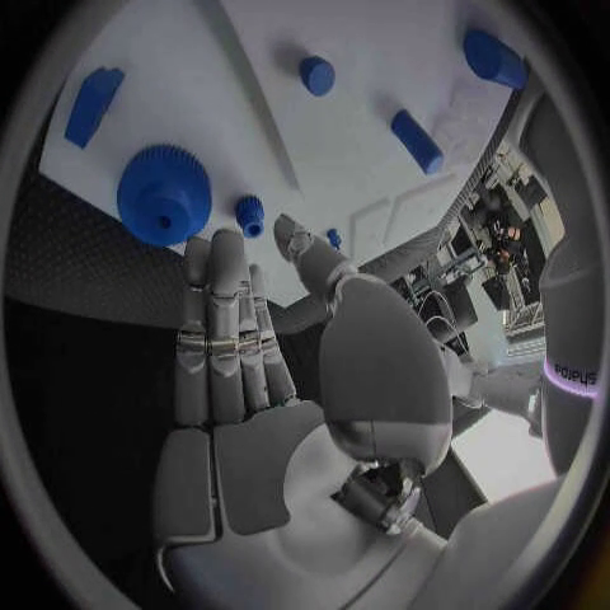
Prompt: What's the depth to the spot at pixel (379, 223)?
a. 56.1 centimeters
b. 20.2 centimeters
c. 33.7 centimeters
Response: b

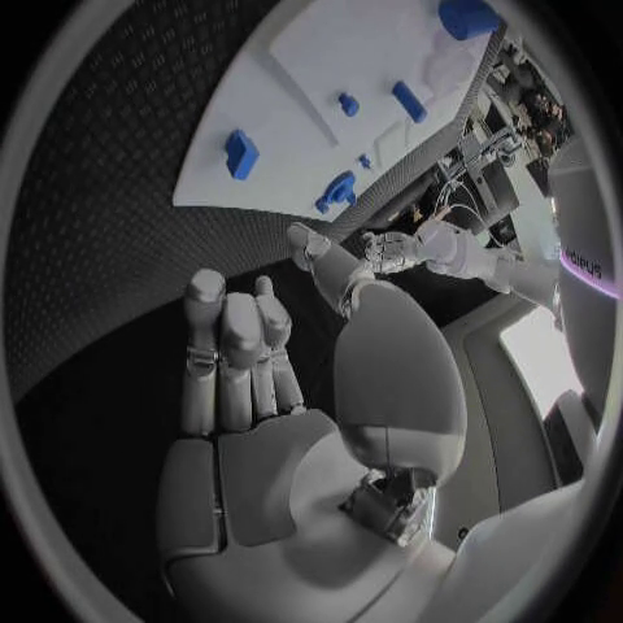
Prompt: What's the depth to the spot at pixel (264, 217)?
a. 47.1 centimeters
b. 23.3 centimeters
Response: b

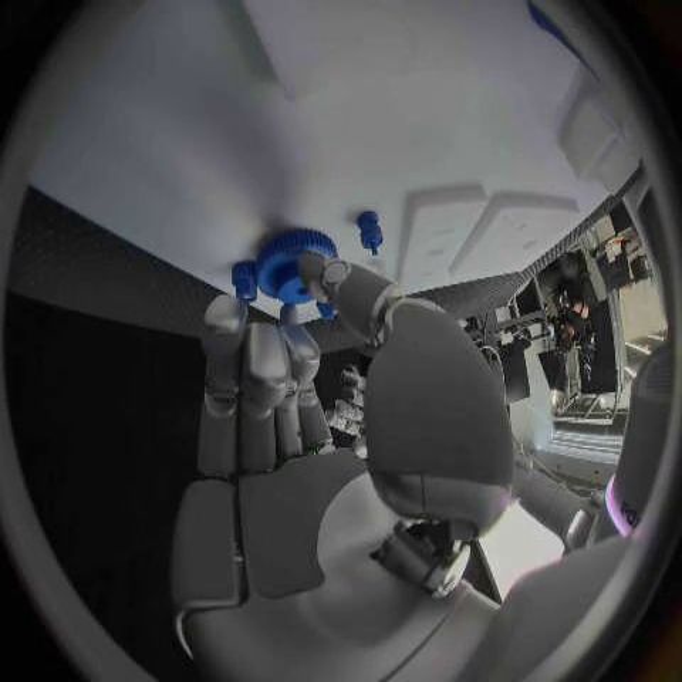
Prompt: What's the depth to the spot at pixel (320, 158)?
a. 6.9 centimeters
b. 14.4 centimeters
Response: a

